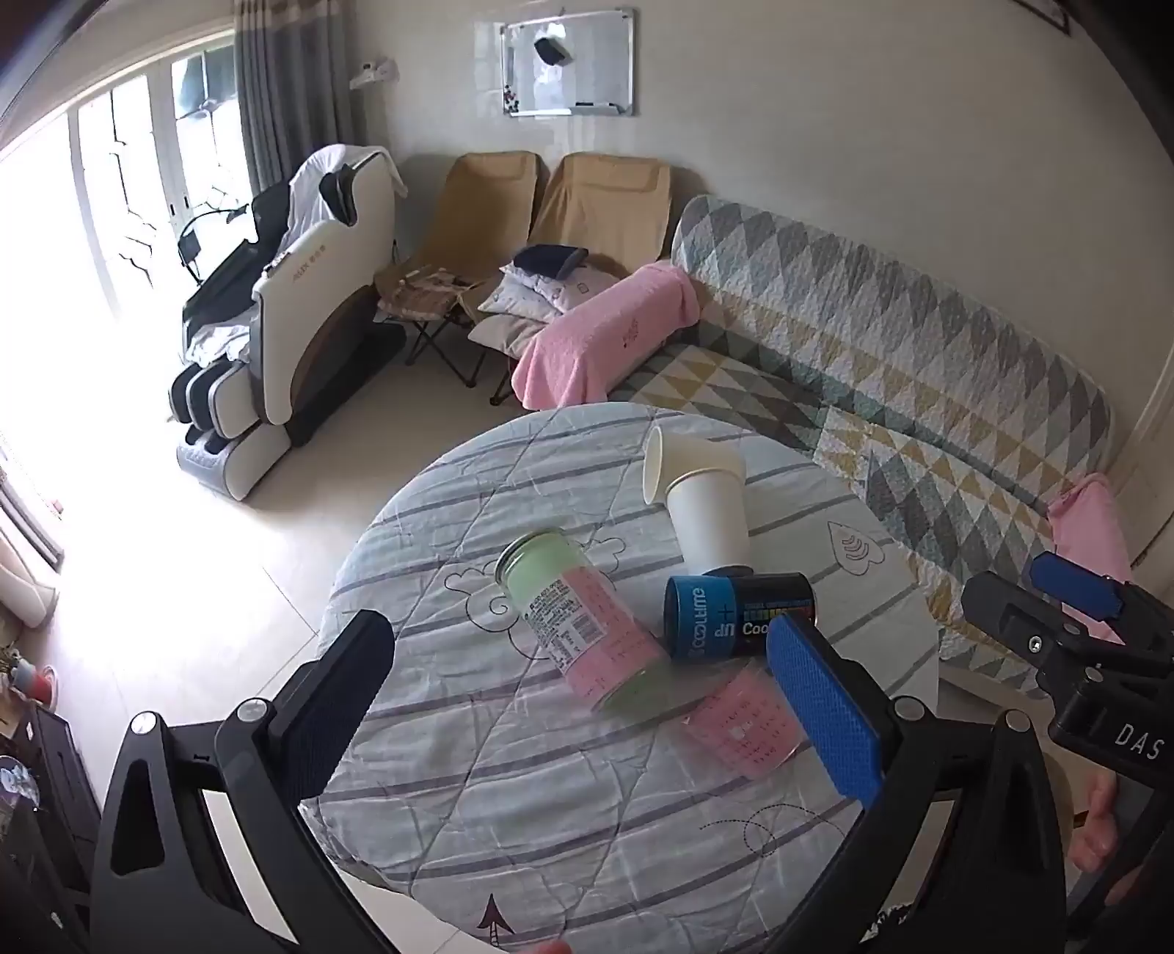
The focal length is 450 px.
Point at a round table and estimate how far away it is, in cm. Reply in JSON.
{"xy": [513, 829], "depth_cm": 23.4}
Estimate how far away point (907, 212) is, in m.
0.866
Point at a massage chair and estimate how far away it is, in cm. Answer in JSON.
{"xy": [308, 323], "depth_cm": 133.0}
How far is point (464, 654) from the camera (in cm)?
32.6
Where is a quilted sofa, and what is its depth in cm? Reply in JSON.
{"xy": [916, 352], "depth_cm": 94.0}
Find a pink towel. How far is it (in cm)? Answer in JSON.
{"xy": [602, 330], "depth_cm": 97.9}
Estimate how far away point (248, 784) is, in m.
0.044
